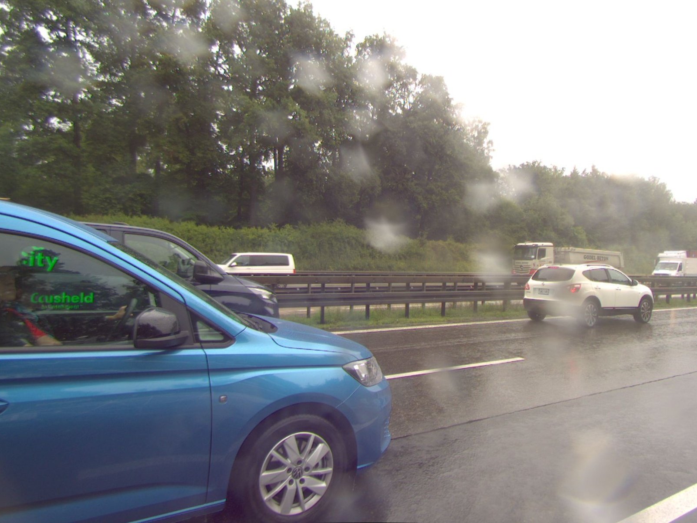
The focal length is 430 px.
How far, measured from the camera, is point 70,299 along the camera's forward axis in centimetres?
201

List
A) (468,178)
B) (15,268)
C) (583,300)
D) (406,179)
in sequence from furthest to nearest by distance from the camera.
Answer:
(468,178)
(406,179)
(583,300)
(15,268)

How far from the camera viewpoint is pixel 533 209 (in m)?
69.8

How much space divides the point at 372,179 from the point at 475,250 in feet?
55.8

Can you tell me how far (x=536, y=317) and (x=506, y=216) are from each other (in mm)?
65547

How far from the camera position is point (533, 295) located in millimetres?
10891

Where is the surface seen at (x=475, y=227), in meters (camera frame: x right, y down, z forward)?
(19.43, -4.98, 64.26)

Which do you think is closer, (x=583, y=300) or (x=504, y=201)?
(x=583, y=300)

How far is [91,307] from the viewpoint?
80.1 inches

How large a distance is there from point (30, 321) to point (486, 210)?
7383 cm

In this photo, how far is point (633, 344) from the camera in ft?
37.1

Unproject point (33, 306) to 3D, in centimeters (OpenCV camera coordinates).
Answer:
(-135, 19, 193)

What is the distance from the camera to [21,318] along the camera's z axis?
2.78m

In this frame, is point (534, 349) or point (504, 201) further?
point (504, 201)

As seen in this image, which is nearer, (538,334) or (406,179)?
(538,334)

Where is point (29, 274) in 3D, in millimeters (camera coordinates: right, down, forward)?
(-1387, 54, 1957)

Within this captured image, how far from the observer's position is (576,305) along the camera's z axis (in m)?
10.5

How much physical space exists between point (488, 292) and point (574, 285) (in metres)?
3.24

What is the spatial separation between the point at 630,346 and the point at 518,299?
3490mm

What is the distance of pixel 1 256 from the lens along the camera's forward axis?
1.93 m

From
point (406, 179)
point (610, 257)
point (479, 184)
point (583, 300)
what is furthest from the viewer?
point (479, 184)

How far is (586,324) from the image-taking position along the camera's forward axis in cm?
1041

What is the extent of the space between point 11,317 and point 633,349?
43.5 ft
